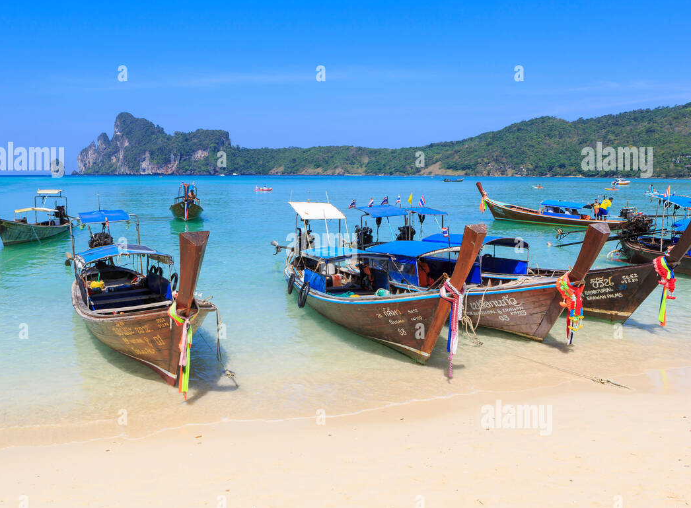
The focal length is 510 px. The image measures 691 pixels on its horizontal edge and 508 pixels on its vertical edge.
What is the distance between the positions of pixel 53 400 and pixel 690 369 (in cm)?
1120

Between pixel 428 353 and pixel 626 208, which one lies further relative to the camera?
pixel 626 208

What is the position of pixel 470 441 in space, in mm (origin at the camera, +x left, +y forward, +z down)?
(-1613, 6594, 2439)

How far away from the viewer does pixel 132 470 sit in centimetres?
579

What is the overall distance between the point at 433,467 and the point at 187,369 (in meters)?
4.04

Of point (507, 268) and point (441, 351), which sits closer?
point (441, 351)

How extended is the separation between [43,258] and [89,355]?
14045 mm

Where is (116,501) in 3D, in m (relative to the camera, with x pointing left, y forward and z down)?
(2.38, 5.07, 2.56)

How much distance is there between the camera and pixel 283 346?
1079 centimetres

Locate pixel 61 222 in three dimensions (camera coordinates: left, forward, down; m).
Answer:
(15.73, 27.63, -1.72)

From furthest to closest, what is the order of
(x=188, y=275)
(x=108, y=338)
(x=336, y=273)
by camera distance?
(x=336, y=273)
(x=108, y=338)
(x=188, y=275)

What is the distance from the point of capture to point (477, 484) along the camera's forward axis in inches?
214

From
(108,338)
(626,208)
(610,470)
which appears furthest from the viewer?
(626,208)

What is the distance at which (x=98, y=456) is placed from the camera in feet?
20.3

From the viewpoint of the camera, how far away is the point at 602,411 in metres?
7.63

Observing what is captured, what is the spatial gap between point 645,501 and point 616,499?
0.97 ft

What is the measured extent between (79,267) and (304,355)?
6.28 metres

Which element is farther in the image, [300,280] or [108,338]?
[300,280]

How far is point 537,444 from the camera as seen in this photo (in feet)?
21.3

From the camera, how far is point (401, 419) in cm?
744

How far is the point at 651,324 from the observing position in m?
12.6

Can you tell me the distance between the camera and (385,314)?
31.7 ft

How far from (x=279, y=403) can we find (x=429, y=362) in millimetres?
3167
